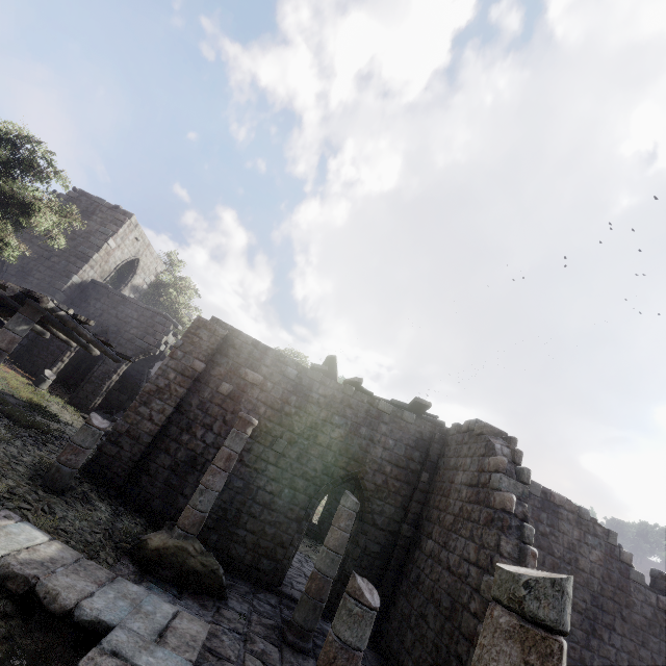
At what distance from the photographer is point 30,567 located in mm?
5078

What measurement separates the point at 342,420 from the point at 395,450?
2204mm

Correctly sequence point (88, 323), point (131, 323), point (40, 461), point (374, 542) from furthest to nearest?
point (131, 323)
point (374, 542)
point (88, 323)
point (40, 461)

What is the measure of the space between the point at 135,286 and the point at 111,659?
79.5ft

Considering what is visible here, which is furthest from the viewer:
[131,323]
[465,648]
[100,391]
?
[131,323]

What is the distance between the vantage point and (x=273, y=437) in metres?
11.8

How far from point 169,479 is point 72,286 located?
14.5 metres

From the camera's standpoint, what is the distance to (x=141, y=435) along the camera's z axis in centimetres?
1100

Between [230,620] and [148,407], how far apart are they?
22.5 ft

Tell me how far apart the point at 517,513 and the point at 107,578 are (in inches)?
319

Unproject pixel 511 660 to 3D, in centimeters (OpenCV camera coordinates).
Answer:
(118, 217, 221)

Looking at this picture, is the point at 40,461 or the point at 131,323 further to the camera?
the point at 131,323

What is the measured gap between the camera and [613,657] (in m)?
10.7

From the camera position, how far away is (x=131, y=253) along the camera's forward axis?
22.2 m

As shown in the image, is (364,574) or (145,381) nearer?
(364,574)

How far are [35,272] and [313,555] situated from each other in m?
21.5

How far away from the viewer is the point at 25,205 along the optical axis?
43.4ft

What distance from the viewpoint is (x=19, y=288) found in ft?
30.1

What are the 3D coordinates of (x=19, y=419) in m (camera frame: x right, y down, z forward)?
(-9.78, 2.71, 10.38)

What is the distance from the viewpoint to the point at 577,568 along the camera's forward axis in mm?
11492

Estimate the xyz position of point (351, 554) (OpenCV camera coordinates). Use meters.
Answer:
(0.59, 7.19, 10.83)

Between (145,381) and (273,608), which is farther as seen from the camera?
(145,381)

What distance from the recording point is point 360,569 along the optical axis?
1066 centimetres
